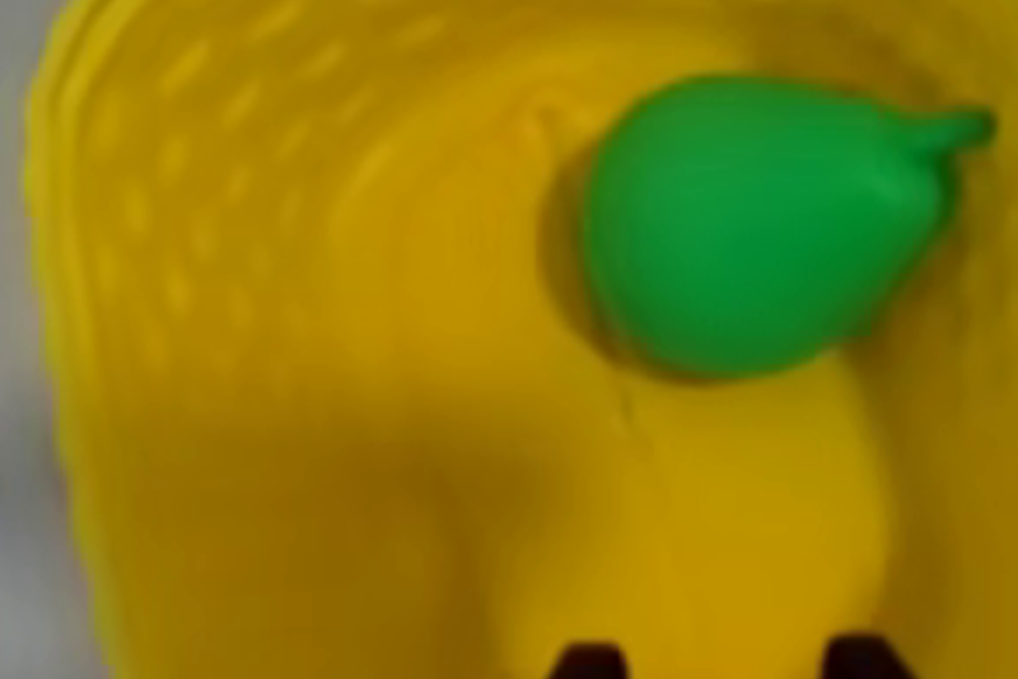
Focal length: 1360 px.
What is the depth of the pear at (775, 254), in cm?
27.7
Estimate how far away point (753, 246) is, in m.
0.26
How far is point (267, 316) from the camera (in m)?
0.29
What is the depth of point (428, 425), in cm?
31.3
